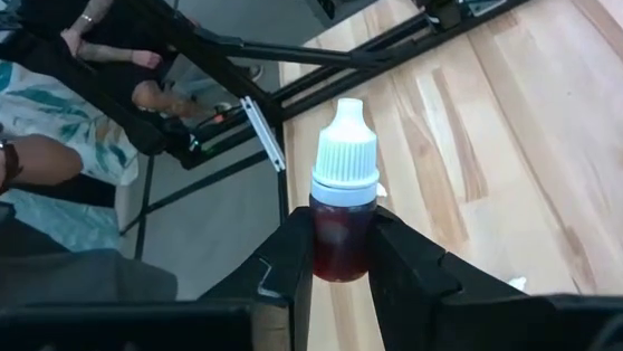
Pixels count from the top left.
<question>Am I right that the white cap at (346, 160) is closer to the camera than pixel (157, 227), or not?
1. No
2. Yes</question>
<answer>2</answer>
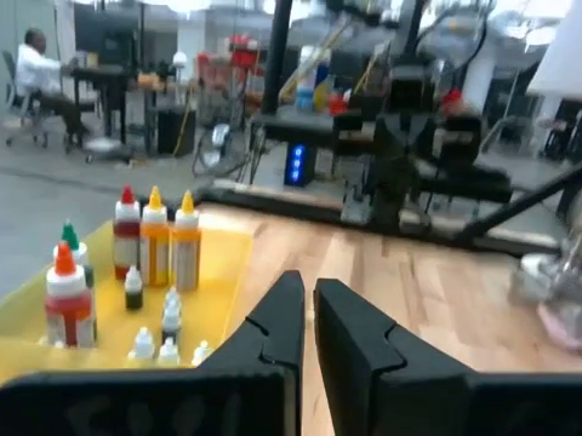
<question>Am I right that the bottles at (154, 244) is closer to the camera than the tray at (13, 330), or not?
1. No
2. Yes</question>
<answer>1</answer>
